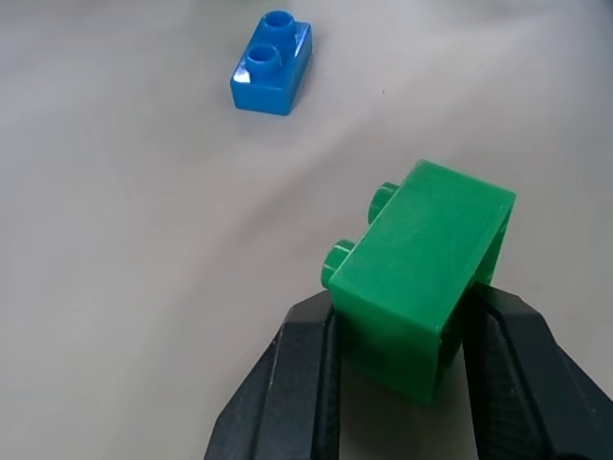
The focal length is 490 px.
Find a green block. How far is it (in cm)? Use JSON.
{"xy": [420, 271], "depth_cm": 8.1}
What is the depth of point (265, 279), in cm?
11.4
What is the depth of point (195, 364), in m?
0.102
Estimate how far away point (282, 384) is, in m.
0.066
